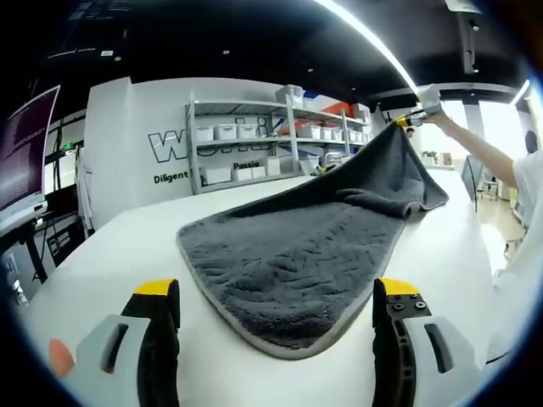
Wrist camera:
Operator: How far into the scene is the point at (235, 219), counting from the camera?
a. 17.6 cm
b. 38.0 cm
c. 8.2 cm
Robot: b.
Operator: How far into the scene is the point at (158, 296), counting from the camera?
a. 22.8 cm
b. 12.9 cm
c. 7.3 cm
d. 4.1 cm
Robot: c.
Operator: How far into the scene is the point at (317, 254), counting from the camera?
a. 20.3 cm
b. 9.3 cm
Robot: a.
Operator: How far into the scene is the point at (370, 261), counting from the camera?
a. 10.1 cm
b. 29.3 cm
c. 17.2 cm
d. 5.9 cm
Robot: c.
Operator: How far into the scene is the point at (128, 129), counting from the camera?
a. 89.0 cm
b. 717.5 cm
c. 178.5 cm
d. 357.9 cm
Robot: c.
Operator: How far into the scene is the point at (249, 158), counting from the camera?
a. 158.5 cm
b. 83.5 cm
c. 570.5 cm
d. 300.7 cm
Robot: d.
